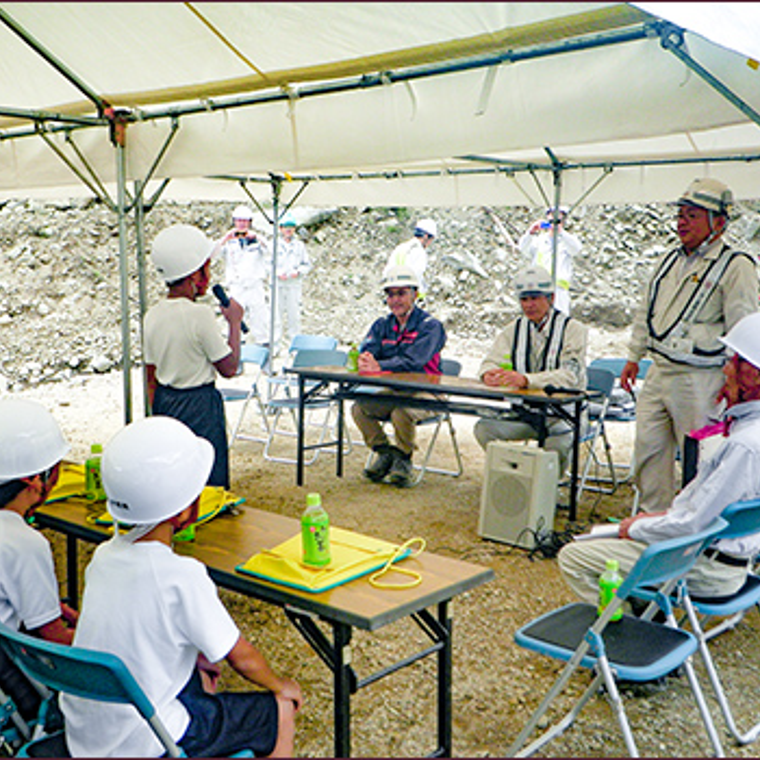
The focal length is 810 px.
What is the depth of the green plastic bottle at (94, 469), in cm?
309.4
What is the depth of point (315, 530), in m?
2.334
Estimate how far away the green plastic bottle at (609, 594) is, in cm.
252.8
